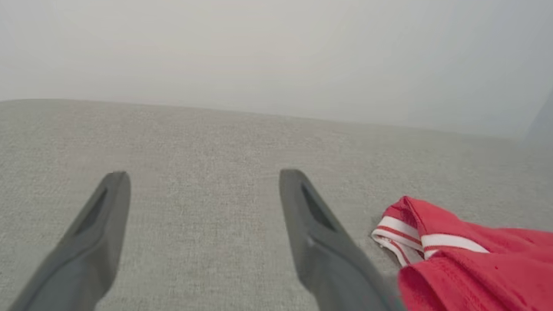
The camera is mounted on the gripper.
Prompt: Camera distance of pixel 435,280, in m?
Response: 0.212m

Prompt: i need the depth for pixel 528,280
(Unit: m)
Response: 0.222m

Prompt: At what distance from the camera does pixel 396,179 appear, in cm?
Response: 34.5cm

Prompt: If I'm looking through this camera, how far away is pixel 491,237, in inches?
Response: 11.1in

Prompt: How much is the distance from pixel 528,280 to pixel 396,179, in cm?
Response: 13.4cm

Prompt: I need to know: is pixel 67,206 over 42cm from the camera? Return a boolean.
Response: false

